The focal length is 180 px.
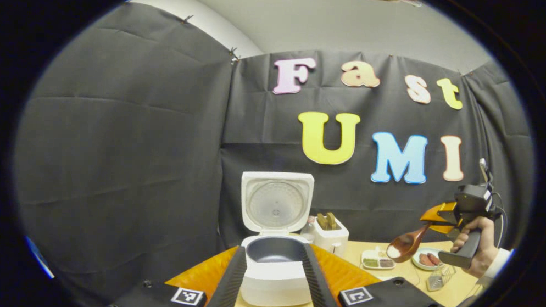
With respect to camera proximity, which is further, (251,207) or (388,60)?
(388,60)

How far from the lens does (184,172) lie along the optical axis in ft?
2.846

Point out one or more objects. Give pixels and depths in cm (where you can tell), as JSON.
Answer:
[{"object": "spoon", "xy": [405, 244]}, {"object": "white toaster", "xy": [330, 234], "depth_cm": 59.5}, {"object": "white rice cooker", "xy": [275, 279], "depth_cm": 30.2}]

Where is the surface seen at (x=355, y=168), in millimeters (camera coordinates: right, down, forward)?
(460, 85, 902)

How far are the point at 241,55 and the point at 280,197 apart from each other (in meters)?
1.519

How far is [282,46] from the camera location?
9.142ft

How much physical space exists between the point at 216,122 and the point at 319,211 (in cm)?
92.6

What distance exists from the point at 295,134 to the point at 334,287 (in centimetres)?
99.8

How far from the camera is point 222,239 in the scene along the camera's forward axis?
106.0 cm

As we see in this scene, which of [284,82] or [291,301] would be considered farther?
[284,82]

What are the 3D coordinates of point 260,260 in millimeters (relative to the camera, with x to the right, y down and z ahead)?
(-47, 449, 537)

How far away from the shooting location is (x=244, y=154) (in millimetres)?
1116

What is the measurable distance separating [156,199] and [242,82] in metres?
1.085

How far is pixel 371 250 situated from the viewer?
0.618m

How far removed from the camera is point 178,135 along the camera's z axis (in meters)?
0.844

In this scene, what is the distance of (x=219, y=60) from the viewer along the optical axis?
115.5 centimetres

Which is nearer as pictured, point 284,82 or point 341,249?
point 341,249

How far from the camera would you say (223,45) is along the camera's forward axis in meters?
1.176
